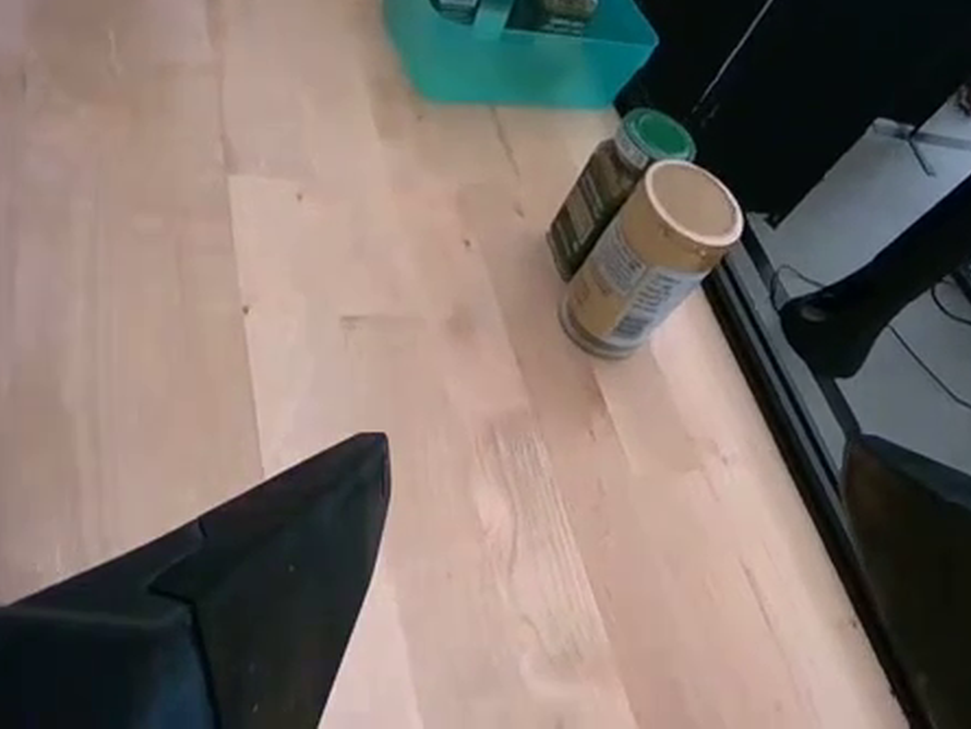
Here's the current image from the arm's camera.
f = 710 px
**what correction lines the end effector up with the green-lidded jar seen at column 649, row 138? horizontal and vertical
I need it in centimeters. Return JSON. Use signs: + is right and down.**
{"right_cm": 4.3, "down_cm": -2.3}

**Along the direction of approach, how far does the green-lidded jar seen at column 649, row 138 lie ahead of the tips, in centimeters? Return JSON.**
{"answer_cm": 30.4}

